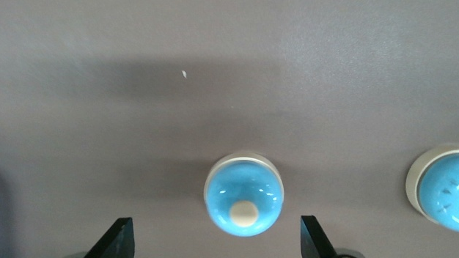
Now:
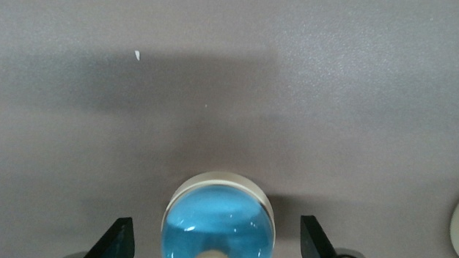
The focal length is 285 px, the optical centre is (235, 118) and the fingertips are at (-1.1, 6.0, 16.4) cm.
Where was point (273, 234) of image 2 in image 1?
[281, 192]
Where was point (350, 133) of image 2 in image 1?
[333, 122]
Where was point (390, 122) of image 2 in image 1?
[360, 113]
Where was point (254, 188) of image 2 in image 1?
[267, 162]
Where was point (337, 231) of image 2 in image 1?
[326, 191]
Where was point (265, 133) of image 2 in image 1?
[273, 124]
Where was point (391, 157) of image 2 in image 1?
[362, 137]
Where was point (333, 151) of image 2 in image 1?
[322, 135]
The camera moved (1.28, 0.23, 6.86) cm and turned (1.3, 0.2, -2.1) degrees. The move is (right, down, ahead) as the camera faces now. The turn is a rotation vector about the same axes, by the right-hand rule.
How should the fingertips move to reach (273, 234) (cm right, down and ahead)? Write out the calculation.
Match in image 1: (281, 192)
Lens distortion: small
Without the rotation = (281, 192) rotated by (-1.3, -0.2, 2.1) degrees = (277, 201)
Parallax in y = 201 − 234 = -33 px
Pixels from centre = 201 − 118 = 83 px
Depth = (focal length × move down − pixels from centre × move ahead) ÷ parallax = (285 × 0.23 − 83 × 6.86) ÷ (-33) = (65.55 − 569.38) ÷ (-33) = -503.83 ÷ (-33) = 15.3 cm
Right of the camera = (x − centre x) × depth ÷ focal length = (273 − 235) × 15.3 ÷ 285 = 2.0 cm
Down from the camera = (y − centre y) × depth ÷ focal length = (234 − 118) × 15.3 ÷ 285 = 6.2 cm
Offset = (right, down, depth) − fingertips = (2.0, 6.2, 15.3) − (-1.1, 6.0, 16.4) = (3.1, 0.2, -1.1) cm
Between the fingers? maybe
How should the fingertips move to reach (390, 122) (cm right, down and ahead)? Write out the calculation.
Match in image 1: (360, 113)
Lens distortion: small
Without the rotation = (360, 113) rotated by (-1.3, -0.2, 2.1) degrees = (359, 124)
Parallax in x = 359 − 390 = -31 px
Pixels from centre = 359 − 235 = 124 px
Depth = (focal length × move right − pixels from centre × move ahead) ÷ parallax = (285 × 1.28 − 124 × 6.86) ÷ (-31) = (364.8 − 850.64) ÷ (-31) = -485.84 ÷ (-31) = 15.7 cm
Right of the camera = (x − centre x) × depth ÷ focal length = (390 − 235) × 15.7 ÷ 285 = 8.5 cm
Down from the camera = (y − centre y) × depth ÷ focal length = (122 − 118) × 15.7 ÷ 285 = 0.2 cm
Offset = (right, down, depth) − fingertips = (8.5, 0.2, 15.7) − (-1.1, 6.0, 16.4) = (9.6, -5.8, -0.7) cm
Between the fingers? no
